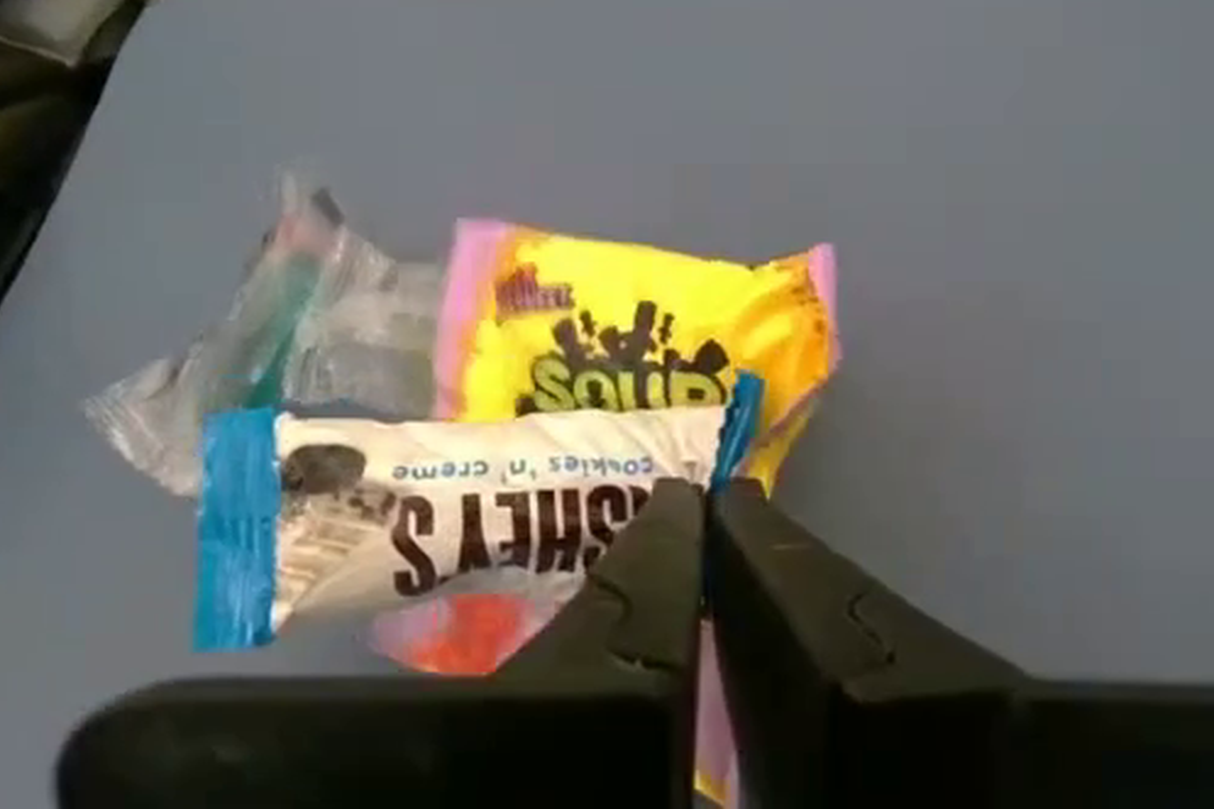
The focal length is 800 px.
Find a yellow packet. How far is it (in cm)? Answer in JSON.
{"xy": [592, 323], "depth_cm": 12.4}
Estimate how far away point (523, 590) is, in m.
0.111
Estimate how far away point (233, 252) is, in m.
0.212
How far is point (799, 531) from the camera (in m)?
0.086
